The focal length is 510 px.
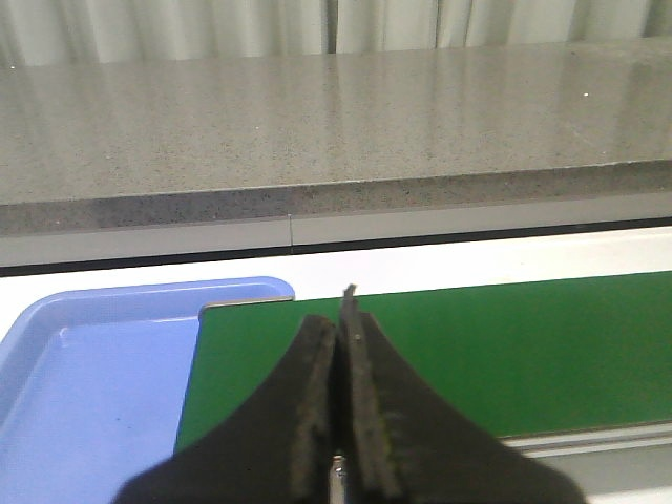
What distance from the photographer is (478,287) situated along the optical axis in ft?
1.461

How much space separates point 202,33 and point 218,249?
25.85 inches

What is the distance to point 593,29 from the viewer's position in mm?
1155

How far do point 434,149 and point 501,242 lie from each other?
0.463 ft

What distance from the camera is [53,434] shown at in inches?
16.14

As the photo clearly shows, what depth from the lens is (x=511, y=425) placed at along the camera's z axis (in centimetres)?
32.6

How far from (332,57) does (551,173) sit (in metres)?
0.638

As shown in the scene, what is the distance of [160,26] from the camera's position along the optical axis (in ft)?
3.484

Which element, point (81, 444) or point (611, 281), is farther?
point (611, 281)

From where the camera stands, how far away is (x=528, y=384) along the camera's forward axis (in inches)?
13.90

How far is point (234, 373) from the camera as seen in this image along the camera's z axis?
0.373m

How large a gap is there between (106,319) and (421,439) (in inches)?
20.15

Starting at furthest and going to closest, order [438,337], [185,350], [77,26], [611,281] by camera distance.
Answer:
[77,26], [185,350], [611,281], [438,337]

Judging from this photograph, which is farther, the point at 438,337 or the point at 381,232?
the point at 381,232

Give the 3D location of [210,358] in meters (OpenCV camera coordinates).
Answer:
(-0.094, 0.097, 0.386)

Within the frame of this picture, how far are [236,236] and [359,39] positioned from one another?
2.223 ft

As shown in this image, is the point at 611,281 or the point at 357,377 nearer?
the point at 357,377

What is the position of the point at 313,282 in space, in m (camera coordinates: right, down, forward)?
(-0.026, 0.061, 0.573)

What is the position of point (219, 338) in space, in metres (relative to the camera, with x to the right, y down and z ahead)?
(-0.091, 0.086, 0.403)

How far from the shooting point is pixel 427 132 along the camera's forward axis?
2.292ft

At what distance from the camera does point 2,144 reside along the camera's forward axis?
2.309 ft

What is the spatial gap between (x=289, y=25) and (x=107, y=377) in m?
0.848

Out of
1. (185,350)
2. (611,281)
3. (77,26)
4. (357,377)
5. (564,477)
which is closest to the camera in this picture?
(564,477)
